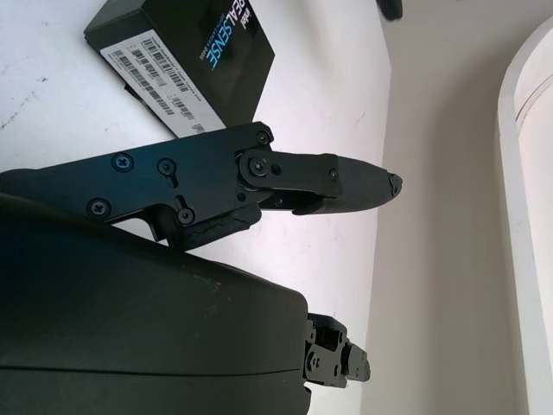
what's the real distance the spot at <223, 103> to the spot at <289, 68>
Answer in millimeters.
209mm

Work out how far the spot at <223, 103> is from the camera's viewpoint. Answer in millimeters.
206mm

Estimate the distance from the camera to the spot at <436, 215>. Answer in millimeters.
778mm

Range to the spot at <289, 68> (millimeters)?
386mm

